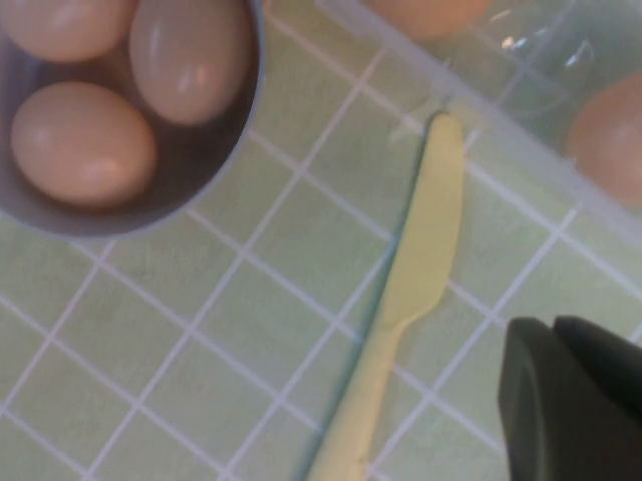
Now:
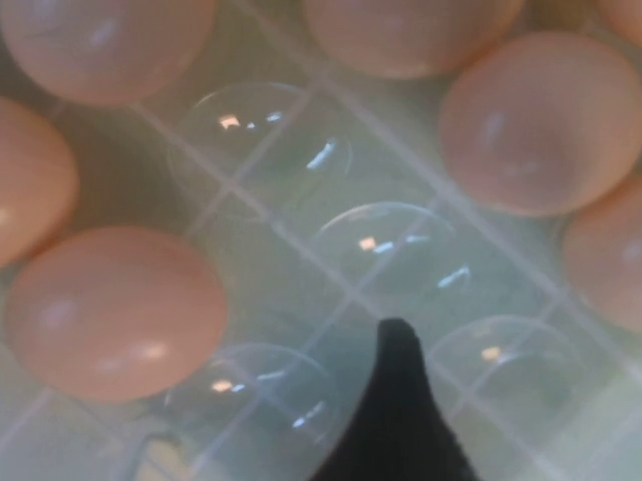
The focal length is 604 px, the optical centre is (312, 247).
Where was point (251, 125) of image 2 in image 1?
out of view
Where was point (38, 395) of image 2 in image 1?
[340, 102]
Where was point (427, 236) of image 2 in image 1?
out of view
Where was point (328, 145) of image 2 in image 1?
out of view
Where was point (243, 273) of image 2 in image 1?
out of view
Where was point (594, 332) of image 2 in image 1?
out of view
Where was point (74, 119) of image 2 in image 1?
out of view
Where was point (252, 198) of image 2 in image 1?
out of view
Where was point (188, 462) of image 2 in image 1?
[456, 146]
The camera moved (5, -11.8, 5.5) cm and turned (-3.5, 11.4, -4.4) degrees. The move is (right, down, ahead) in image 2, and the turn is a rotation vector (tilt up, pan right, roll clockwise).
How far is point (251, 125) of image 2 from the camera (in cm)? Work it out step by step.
In image 1: out of view, so can't triangulate
Depth by eye ≈ 16.8 cm
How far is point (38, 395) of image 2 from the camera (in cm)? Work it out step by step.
In image 1: (340, 102)
Lens distortion: small
With the camera's turn undone = (340, 102) rotated by (3.5, -11.4, 4.4) degrees = (231, 59)
Disparity in y = 59 - 395 = -336 px
Pixels from centre = 59 - 247 = -188 px
Depth = (focal length × move down - pixels from centre × move ahead) / disparity = (604 × (-11.8) - (-188) × 5.5) / (-336) = (-7127.2 - (-1034)) / (-336) = -6093.2 / (-336) = 18.1 cm
